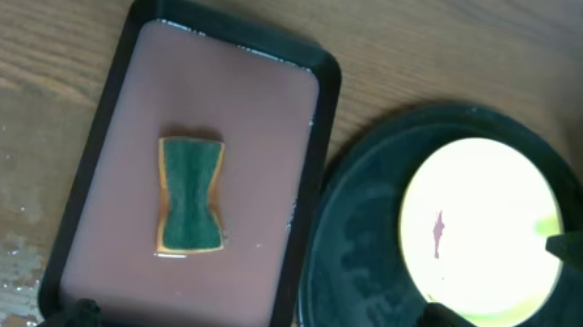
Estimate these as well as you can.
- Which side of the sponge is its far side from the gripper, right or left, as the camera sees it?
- left
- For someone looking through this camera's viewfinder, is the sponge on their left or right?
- left
